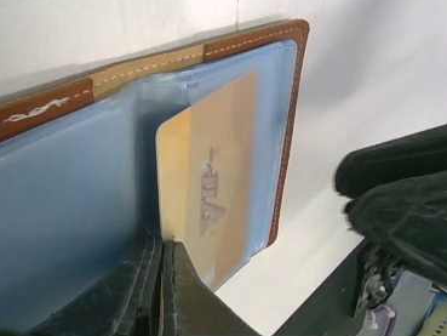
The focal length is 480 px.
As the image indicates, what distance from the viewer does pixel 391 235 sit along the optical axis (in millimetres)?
139

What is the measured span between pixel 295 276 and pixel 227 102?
161 mm

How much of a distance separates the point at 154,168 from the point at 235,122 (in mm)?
37

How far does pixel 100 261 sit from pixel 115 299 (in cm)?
4.4

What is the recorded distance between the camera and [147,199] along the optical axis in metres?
0.141

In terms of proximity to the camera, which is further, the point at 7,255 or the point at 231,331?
the point at 7,255

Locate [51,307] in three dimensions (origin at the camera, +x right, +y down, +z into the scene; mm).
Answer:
(-47, 38, 123)

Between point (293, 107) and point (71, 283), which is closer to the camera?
point (71, 283)

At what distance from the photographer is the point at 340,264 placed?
1.133ft

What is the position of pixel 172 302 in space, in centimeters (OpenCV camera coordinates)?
(-1.0, 2.6, 9.0)

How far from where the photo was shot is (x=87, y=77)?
11.7 cm

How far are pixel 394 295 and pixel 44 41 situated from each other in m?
0.513

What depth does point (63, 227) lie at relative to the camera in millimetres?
117

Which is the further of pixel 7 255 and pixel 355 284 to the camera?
pixel 355 284

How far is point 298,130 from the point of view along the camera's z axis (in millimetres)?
223

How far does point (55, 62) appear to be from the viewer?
112 mm

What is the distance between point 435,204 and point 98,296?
9.4cm

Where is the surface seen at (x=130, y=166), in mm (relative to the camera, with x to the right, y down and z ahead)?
(-26, 0, 130)

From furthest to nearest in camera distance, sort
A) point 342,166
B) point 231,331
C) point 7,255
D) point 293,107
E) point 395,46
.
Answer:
point 395,46
point 293,107
point 342,166
point 7,255
point 231,331

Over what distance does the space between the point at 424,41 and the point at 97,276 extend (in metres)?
0.270

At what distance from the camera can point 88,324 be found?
0.076 metres

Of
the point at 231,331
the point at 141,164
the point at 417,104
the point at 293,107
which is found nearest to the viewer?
the point at 231,331

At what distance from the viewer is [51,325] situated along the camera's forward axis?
0.075 m
